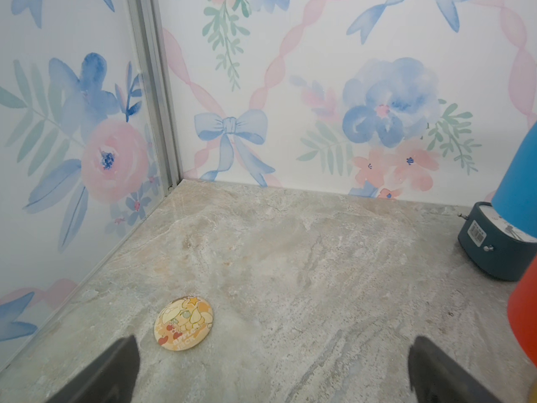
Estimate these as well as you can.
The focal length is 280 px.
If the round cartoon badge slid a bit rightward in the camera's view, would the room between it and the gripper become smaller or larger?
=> smaller
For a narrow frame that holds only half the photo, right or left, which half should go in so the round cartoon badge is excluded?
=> right
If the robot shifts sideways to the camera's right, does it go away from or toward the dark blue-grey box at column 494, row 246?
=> toward
